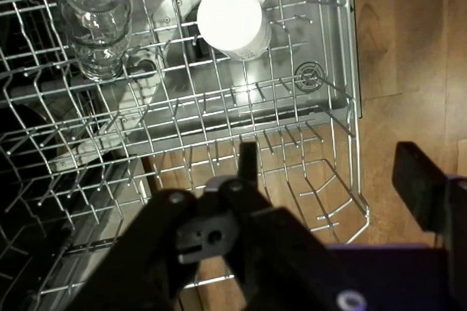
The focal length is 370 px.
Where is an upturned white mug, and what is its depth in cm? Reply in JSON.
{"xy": [230, 20], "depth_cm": 45.8}
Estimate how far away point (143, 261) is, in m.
0.088
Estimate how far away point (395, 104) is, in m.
1.264
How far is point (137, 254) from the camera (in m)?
0.091
